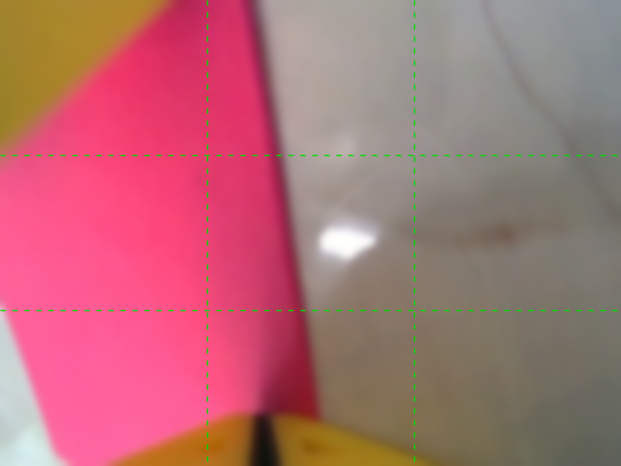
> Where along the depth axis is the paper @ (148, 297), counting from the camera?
0.100 m
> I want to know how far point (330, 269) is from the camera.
0.074 m
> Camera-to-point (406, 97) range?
0.059 m
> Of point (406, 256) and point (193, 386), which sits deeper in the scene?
point (193, 386)
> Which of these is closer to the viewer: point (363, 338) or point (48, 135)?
point (363, 338)
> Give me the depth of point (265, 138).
0.071 m
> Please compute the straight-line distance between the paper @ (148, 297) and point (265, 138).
0.044 m
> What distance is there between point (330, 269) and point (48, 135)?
0.061 m
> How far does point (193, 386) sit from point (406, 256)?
0.054 m
